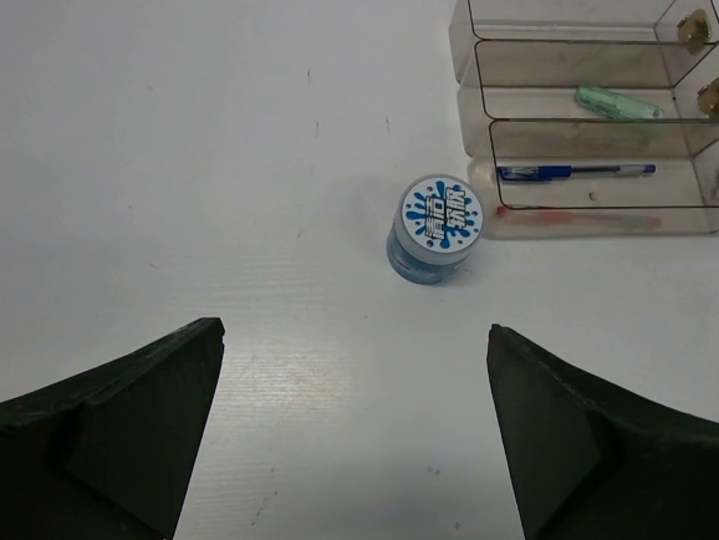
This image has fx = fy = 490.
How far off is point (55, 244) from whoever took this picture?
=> 390 millimetres
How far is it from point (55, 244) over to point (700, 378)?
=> 534 millimetres
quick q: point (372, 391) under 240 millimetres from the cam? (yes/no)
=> No
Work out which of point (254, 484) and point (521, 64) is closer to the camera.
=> Point (254, 484)
